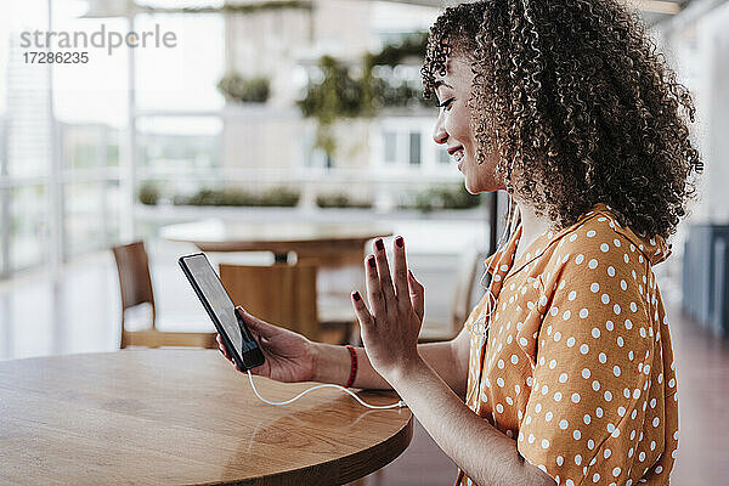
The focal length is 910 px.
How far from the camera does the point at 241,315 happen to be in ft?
5.07

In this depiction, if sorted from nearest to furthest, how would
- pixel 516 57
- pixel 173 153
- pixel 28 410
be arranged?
pixel 516 57
pixel 28 410
pixel 173 153

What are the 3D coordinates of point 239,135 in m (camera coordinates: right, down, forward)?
(-1.06, -0.91, 7.73)

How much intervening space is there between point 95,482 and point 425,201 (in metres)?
5.83

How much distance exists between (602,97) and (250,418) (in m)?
0.73

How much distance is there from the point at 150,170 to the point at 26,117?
1.31 meters

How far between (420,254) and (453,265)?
0.27 metres

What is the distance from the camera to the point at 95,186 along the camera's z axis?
925 centimetres

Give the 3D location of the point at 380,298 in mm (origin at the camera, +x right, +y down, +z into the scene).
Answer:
(22, 75, 1241)

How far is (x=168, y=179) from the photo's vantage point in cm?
721

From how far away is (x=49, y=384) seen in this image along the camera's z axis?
1642 millimetres

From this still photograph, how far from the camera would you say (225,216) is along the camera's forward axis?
7.05 m

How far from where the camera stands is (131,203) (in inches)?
285

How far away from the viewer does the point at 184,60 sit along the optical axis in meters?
7.87

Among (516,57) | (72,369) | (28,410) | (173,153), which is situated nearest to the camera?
(516,57)

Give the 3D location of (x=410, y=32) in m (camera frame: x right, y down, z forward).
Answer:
(0.38, -1.76, 7.60)

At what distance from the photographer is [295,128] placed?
7.48 m

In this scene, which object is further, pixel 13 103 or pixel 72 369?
pixel 13 103

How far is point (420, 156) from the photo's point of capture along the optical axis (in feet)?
23.9

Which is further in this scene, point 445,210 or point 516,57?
point 445,210

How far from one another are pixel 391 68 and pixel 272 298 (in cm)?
404

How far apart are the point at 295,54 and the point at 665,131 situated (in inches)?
255

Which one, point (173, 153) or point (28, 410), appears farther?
point (173, 153)
